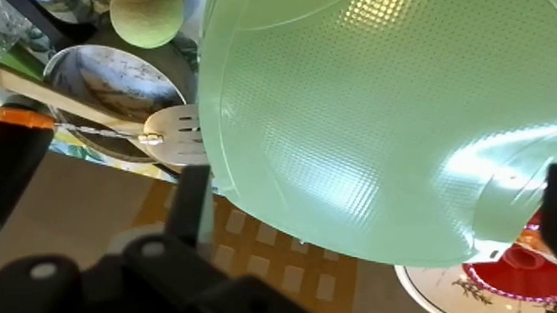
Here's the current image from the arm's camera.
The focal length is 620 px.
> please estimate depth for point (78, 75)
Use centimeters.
Approximately 67.5 centimeters.
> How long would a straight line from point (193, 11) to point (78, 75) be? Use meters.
Approximately 0.172 meters.
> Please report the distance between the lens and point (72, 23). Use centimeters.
Approximately 60.3 centimeters.
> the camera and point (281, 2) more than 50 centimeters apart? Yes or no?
No.
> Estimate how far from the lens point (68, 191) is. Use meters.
Approximately 1.704 meters.
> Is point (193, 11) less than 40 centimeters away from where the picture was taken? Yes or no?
No.
